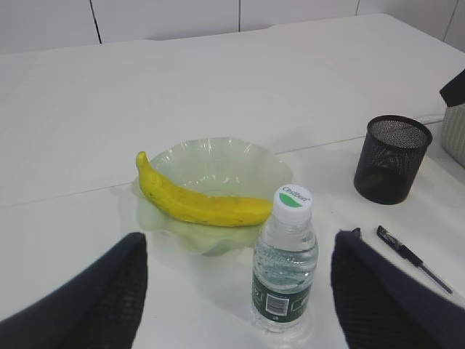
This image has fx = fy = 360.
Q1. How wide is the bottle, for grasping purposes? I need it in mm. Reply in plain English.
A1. To grasp the bottle, the gripper must open about 56mm.

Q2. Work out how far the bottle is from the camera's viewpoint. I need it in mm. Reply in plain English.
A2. From where the picture was taken, the bottle is about 318mm away.

